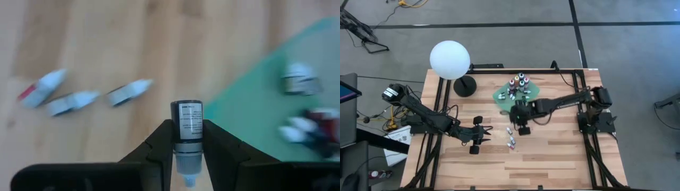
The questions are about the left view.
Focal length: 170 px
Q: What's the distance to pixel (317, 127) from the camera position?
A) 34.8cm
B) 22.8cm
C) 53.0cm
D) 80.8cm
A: B)
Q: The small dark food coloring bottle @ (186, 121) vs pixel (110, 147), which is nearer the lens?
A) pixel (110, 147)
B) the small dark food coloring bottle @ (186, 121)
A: B)
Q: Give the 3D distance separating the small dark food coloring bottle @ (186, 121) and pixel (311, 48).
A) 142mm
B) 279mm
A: B)
